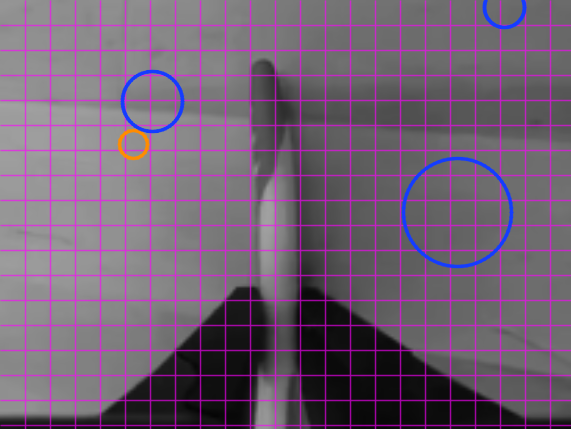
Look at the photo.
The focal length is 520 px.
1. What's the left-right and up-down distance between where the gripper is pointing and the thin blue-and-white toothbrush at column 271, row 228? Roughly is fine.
Left by 0 cm, up by 2 cm.
